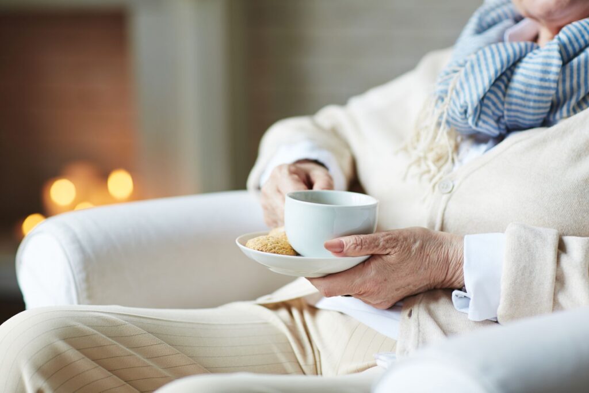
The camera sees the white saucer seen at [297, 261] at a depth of 882 millimeters.
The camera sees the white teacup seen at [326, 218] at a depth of 894 millimeters.
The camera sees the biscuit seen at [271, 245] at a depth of 928 millimeters.
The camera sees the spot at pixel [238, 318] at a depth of 1027 millimeters.
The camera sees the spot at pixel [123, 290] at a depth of 1072 millimeters.
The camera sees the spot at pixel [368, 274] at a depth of 939 millimeters.
